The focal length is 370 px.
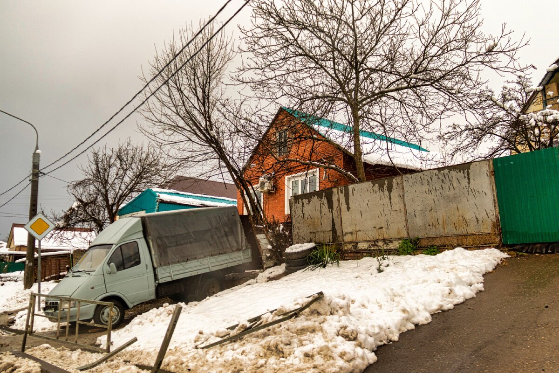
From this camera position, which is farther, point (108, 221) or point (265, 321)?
point (108, 221)

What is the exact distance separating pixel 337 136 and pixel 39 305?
10408mm

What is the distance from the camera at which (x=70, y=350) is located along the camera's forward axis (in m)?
6.79

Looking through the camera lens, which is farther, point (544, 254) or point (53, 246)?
point (53, 246)

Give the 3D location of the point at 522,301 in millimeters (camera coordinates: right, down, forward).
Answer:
(3582, 1700, 5508)

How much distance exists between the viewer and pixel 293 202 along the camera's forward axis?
12.9 meters

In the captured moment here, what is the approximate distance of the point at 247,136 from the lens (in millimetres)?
11875

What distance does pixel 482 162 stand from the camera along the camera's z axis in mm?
8586

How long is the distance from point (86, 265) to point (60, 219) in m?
18.8

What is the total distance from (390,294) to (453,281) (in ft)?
4.15

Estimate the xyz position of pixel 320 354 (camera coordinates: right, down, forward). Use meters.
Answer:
(0.47, 1.94, 4.32)

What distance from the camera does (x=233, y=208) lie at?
41.4ft

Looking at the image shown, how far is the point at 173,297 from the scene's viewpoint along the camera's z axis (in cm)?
1096

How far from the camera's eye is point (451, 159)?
16.1 m

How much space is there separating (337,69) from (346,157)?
578 cm

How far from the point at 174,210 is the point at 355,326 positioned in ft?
25.7

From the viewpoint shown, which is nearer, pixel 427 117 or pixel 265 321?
pixel 265 321

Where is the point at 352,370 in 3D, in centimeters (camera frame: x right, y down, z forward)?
(81, 204, 414)

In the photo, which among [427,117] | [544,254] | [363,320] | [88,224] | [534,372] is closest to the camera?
[534,372]

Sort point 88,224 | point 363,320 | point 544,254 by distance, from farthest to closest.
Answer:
point 88,224 > point 544,254 > point 363,320

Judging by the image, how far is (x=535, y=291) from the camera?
5816 mm

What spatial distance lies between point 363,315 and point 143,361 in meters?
3.25

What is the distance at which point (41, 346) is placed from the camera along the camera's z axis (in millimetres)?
7199
